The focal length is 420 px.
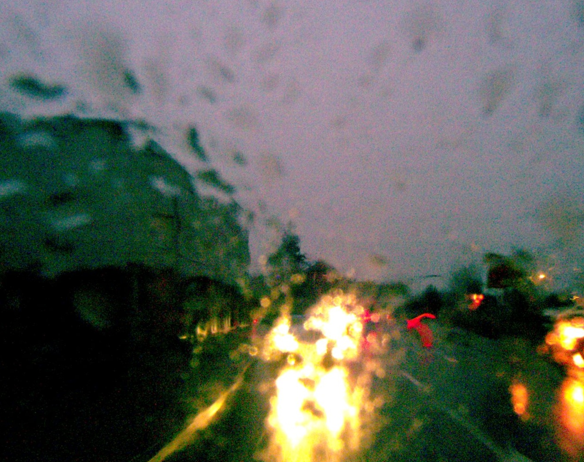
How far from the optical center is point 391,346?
189 ft

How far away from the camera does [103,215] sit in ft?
55.5

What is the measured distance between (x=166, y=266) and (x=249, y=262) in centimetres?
1909

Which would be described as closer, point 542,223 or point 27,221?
point 27,221

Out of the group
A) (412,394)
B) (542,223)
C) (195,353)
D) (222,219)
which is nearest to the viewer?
(412,394)

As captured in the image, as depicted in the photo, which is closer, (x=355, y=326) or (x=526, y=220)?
(x=526, y=220)

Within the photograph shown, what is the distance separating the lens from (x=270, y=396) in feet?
26.7

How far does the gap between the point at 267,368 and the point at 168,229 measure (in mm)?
11131

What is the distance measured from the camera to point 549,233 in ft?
62.6

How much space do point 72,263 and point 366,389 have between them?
12.7 metres

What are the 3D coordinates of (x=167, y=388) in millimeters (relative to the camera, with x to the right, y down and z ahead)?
(-2804, 3506, 9186)

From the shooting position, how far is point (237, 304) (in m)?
34.2

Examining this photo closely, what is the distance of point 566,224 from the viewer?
18624 mm

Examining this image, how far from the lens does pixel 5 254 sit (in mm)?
16176

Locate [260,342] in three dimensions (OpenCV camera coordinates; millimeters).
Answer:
(-1616, 5575, 20807)

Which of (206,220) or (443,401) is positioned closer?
(443,401)

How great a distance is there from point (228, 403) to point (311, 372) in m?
6.06

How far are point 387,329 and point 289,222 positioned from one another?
21.1m

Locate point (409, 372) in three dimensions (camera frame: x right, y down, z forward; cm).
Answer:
(326, 387, 1111)

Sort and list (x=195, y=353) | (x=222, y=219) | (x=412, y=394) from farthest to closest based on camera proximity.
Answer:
(x=222, y=219)
(x=195, y=353)
(x=412, y=394)

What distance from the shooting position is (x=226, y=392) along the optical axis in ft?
28.5

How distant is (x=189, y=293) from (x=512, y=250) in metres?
28.2

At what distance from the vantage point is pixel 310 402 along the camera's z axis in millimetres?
12338
